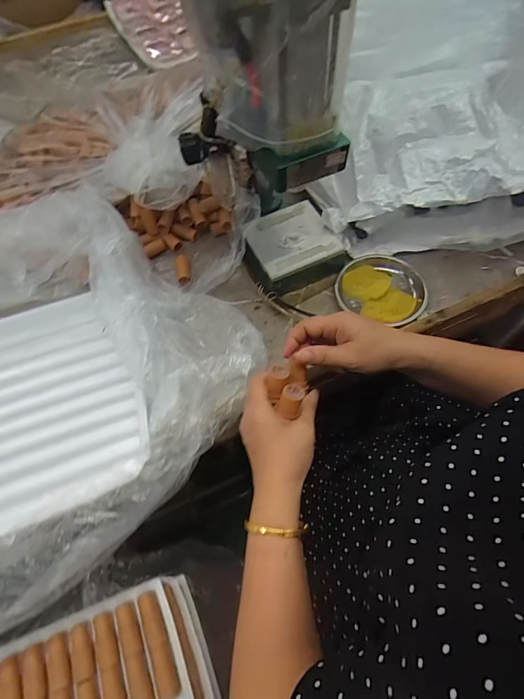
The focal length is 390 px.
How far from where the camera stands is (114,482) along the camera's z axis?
0.408 metres

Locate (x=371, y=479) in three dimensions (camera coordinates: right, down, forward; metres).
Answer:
(0.105, 0.125, 0.376)

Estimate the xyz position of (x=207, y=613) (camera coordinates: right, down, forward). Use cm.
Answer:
(-8.1, 39.5, 58.5)

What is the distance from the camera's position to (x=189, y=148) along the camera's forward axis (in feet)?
1.733

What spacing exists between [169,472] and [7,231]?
0.410 m

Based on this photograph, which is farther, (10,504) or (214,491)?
(214,491)

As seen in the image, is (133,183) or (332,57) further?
(133,183)

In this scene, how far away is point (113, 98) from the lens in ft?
2.337

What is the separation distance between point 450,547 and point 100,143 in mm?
710

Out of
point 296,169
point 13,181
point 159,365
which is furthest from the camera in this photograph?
point 13,181

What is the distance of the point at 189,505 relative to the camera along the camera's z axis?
95.5 cm

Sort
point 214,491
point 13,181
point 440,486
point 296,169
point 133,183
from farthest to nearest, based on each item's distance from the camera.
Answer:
point 214,491
point 13,181
point 133,183
point 296,169
point 440,486

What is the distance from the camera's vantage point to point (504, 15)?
625 millimetres

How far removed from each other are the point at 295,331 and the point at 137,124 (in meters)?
0.441

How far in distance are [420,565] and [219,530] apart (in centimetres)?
88.6

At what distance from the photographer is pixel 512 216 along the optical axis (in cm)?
60.2

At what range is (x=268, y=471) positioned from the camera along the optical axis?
354 millimetres

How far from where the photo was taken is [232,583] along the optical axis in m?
0.656

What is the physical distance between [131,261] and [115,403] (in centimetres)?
19.2

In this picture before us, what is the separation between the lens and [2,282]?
1.935 feet

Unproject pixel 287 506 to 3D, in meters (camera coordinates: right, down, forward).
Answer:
(0.022, 0.137, 0.342)

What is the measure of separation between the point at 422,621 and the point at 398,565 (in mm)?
28

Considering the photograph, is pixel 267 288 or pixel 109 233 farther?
pixel 267 288
